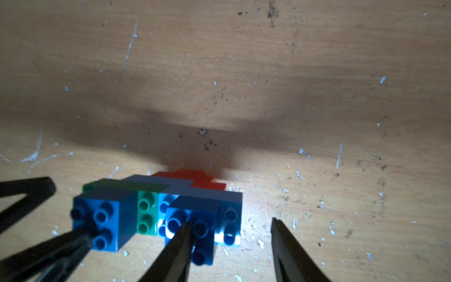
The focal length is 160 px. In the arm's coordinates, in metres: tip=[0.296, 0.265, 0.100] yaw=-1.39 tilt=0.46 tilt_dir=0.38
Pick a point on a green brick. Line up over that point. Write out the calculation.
Green brick: pixel (146, 212)
Spot straight below the gripper: (229, 222)
Offset right in the picture ≈ -0.060 m
Offset up in the picture ≈ 0.002 m
Picture right, in the arm's axes = (cos(yaw), sin(yaw)) = (cos(-1.39), sin(-1.39)) = (0.180, -0.984)
Picture up, in the arm's axes = (-sin(yaw), cos(yaw)) = (0.984, 0.180)
Move = offset right × picture right + offset up × picture up = -0.060 × (0.180, -0.984) + 0.002 × (0.984, 0.180) = (-0.009, 0.059) m
Goal = tip + move = (0.296, 0.265) + (-0.009, 0.059) = (0.287, 0.324) m
Distance to move = √((-0.009)² + 0.059²) = 0.060 m
Lined up before moving (within 0.02 m)? 0.060 ≥ 0.02, so no
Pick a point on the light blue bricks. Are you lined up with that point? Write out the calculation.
Light blue bricks: pixel (229, 214)
Spot straight below the gripper: (229, 222)
Offset right in the picture ≈ 0.000 m
Offset up in the picture ≈ 0.004 m
Picture right, in the arm's axes = (cos(yaw), sin(yaw)) = (cos(-1.39), sin(-1.39)) = (0.180, -0.984)
Picture up, in the arm's axes = (-sin(yaw), cos(yaw)) = (0.984, 0.180)
Move = offset right × picture right + offset up × picture up = 0.000 × (0.180, -0.984) + 0.004 × (0.984, 0.180) = (0.004, 0.001) m
Goal = tip + move = (0.296, 0.265) + (0.004, 0.001) = (0.300, 0.266) m
Distance to move = √(0.004² + 0.001²) = 0.004 m
Lined up (within 0.02 m)? 0.004 < 0.02, so yes
